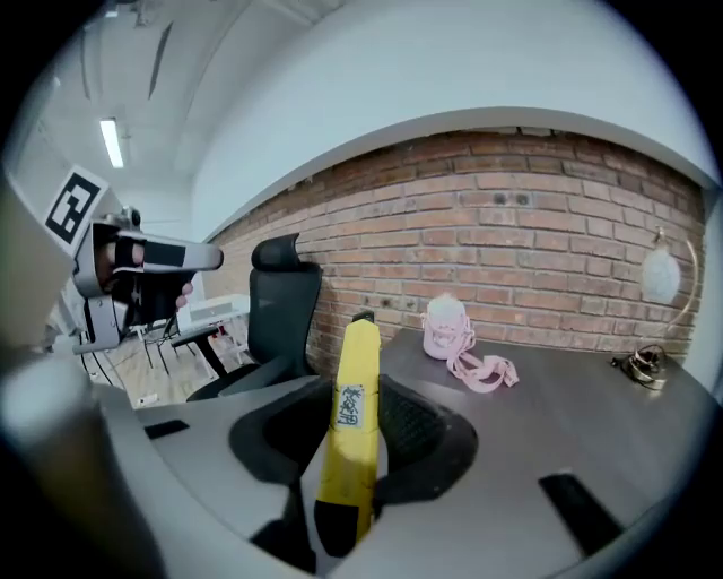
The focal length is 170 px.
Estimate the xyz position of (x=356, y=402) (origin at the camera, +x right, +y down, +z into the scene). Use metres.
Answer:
(-0.001, 0.069, 0.096)

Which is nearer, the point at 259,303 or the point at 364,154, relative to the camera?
the point at 364,154

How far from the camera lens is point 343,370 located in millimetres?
110

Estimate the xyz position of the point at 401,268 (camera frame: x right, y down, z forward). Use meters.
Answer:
(0.153, -0.080, 0.591)

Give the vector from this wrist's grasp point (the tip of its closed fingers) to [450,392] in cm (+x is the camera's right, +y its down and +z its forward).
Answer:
(19.0, 15.1, 18.1)

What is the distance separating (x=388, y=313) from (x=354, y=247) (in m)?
0.301

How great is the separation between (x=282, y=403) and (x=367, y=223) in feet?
2.128

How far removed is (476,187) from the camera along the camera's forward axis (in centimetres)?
40.8

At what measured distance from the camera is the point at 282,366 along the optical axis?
442 millimetres

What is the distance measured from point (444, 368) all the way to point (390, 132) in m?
0.688

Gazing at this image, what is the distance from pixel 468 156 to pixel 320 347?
105.6 centimetres

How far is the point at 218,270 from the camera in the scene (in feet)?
5.955

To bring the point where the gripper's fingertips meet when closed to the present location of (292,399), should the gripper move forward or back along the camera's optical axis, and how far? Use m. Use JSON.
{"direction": "back", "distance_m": 0.038}

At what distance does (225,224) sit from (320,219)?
3.880 ft

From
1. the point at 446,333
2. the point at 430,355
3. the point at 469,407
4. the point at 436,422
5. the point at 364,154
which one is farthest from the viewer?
the point at 364,154

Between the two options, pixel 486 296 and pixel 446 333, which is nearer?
pixel 446 333

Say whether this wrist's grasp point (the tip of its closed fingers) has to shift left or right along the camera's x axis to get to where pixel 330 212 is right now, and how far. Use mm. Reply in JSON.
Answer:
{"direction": "left", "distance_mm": 119}

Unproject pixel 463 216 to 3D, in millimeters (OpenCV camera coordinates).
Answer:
(322, -228, 449)

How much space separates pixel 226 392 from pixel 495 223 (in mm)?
846

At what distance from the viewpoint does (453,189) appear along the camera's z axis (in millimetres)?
446

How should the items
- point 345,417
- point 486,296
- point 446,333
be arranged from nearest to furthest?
point 345,417 → point 446,333 → point 486,296

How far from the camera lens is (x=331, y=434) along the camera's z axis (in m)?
0.083

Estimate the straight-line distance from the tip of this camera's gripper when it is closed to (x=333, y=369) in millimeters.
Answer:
881

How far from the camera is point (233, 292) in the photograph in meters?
1.567

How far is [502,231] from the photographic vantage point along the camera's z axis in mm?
396

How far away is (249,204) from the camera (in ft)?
2.999

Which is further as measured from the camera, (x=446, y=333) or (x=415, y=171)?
(x=415, y=171)
